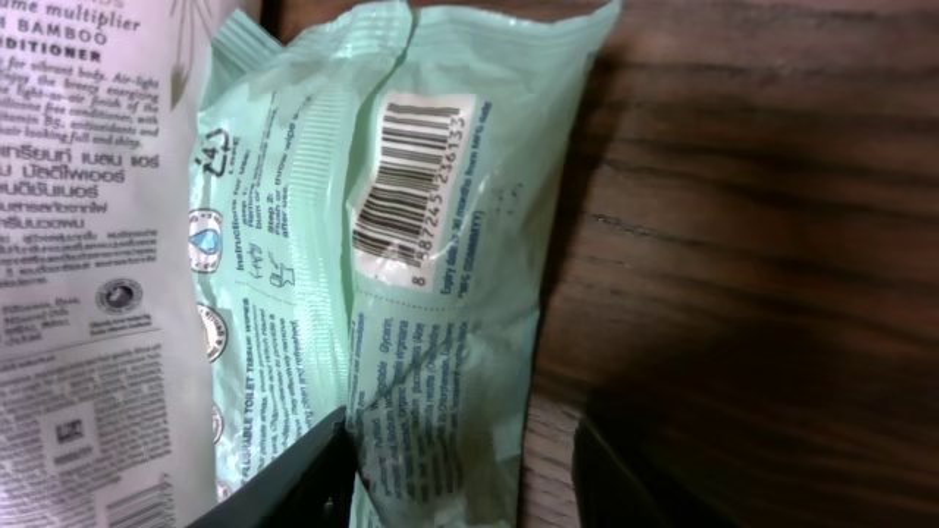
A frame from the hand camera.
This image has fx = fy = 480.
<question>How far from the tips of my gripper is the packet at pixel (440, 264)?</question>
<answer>0.039 m</answer>
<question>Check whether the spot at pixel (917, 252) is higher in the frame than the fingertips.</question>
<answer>yes</answer>
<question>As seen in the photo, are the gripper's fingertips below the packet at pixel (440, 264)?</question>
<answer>yes</answer>
